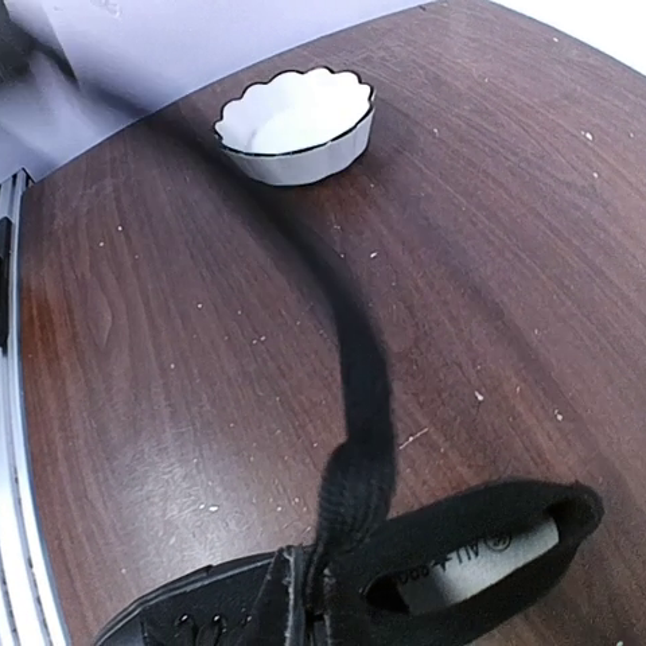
Suppose the image is cut down the middle and the two halves trade places. Would the black shoe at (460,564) then sit in the right-hand half? -> No
To centre the black shoe by trimming the frame, which side should I trim, right or left? -> Left
